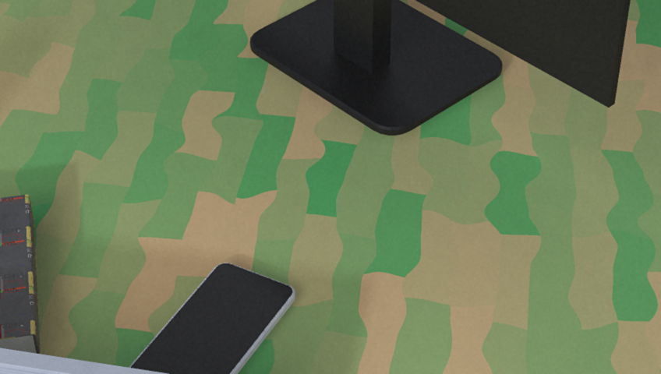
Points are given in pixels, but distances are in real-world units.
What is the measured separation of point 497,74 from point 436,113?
0.087 meters

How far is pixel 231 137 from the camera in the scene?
4.415 ft

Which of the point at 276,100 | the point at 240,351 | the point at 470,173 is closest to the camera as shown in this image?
the point at 240,351

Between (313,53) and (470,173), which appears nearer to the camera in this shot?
(470,173)

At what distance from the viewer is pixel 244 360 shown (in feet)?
3.677

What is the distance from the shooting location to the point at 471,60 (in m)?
1.421

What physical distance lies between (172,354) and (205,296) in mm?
68

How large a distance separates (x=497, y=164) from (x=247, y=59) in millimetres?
291

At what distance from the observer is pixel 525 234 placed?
4.066ft

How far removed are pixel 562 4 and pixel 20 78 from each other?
0.551 meters

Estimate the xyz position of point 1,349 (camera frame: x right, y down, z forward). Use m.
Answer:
(-0.239, 0.118, 1.038)

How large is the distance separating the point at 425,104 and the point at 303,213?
184 mm

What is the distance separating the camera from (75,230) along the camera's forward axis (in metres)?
1.248

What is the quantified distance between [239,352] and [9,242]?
22.4 cm

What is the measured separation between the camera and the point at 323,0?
150.6 centimetres

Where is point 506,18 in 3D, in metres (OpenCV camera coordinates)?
(0.155, -0.149, 1.261)

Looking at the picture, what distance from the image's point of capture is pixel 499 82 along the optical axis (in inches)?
55.49

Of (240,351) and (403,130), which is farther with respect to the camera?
(403,130)

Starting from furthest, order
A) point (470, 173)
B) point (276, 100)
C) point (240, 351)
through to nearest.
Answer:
point (276, 100), point (470, 173), point (240, 351)

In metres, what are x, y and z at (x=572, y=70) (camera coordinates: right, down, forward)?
(0.208, -0.100, 1.228)

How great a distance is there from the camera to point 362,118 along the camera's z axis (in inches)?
53.30

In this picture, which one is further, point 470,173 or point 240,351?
point 470,173

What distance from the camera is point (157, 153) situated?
132.9cm
